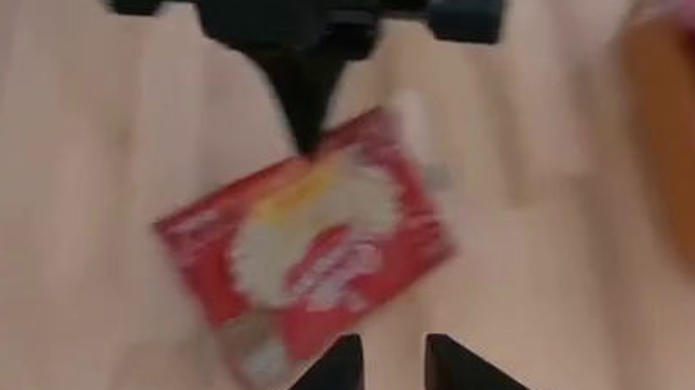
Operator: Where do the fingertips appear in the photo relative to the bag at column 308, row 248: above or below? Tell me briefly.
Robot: The fingertips appear below the bag at column 308, row 248 in the photo.
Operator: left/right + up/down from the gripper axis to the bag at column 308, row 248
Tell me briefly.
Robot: You'd move 3.1 centimetres left and 4.6 centimetres down.
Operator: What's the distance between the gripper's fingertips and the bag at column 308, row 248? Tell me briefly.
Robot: 20.1 centimetres away.
